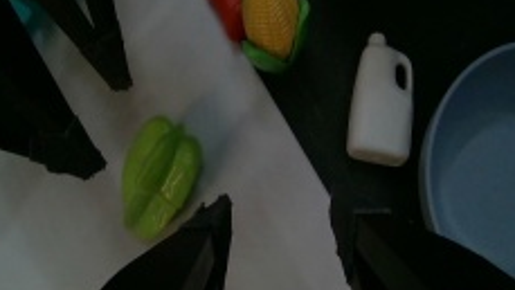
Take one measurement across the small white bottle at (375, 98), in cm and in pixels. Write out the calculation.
Actual size ≈ 4.0 cm
Edge pixels: (352, 97), (412, 102)
Apparent size = √((412 - 352)² + (102 - 97)²) = 60 px
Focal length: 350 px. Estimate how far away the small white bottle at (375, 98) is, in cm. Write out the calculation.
Depth = focal length · actual size / apparent size = 350 · 4.0 / 60 = 23.3 cm
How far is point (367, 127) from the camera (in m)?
0.229
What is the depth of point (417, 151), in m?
0.243
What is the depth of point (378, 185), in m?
0.244
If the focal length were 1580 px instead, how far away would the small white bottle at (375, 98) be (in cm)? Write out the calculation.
Depth = focal length · actual size / apparent size = 1580 · 4.0 / 60 = 105.3 cm
